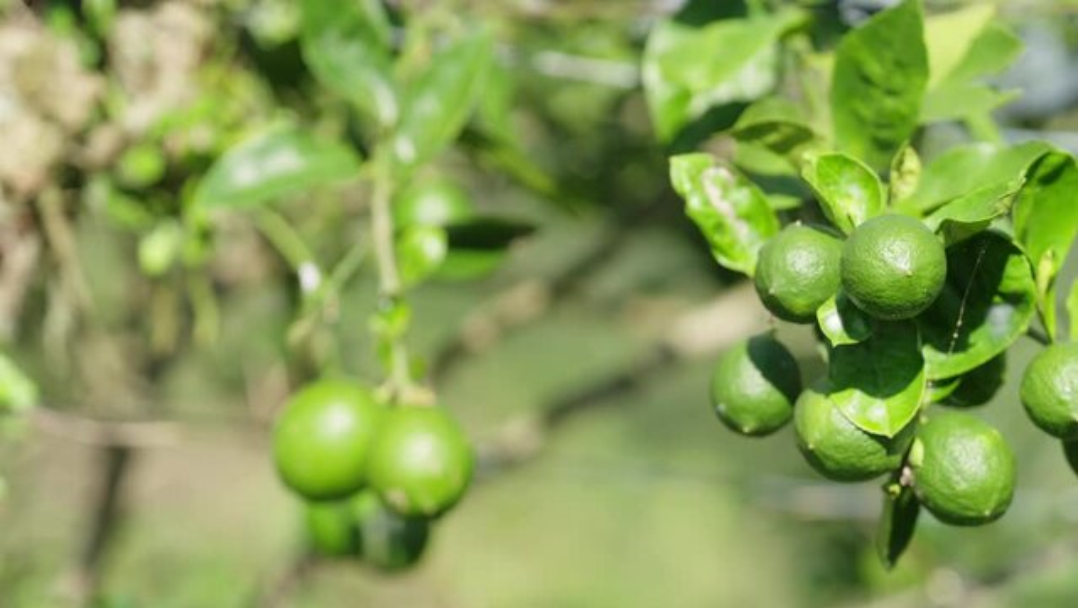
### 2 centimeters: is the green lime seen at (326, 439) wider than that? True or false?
True

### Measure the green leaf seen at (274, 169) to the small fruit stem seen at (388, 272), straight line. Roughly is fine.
Approximately 6 centimeters.

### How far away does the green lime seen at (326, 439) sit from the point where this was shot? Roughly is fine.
Looks like 83 centimeters.

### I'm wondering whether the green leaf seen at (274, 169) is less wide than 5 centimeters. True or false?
True

